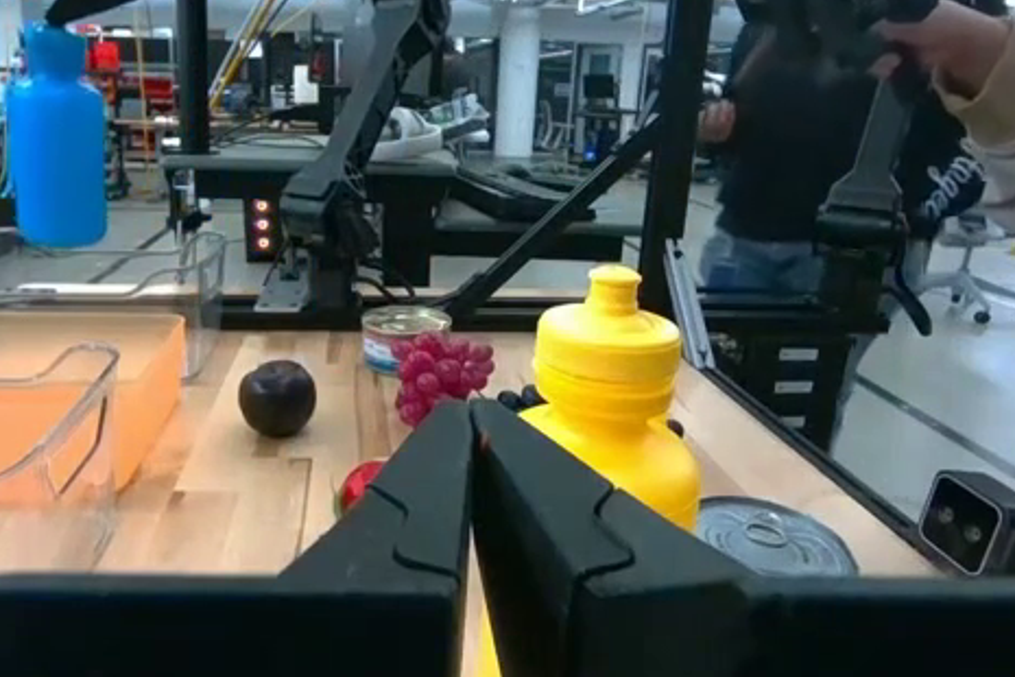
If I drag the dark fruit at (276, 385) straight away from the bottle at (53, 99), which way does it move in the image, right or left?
right
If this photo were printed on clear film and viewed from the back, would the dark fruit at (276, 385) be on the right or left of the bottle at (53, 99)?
left
